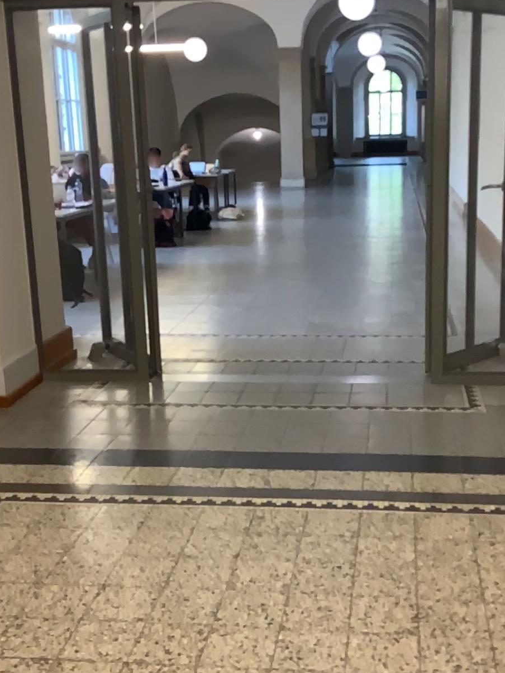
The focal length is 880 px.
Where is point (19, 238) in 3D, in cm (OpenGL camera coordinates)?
(-130, 55, -498)

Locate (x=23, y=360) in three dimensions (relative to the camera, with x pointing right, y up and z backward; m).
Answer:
(-1.28, -0.13, -5.03)

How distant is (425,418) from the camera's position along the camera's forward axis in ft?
14.2

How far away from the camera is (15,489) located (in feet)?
12.1

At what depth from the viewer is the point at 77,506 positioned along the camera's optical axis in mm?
3499

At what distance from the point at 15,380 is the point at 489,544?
290 centimetres

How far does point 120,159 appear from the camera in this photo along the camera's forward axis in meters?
5.01

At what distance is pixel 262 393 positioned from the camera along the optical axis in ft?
15.6

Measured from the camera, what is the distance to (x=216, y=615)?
8.81ft

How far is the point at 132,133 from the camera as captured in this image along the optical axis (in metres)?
4.97

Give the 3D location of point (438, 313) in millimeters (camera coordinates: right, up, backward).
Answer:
(1045, 127, -4899)

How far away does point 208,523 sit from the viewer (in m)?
3.31

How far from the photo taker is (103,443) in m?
4.15
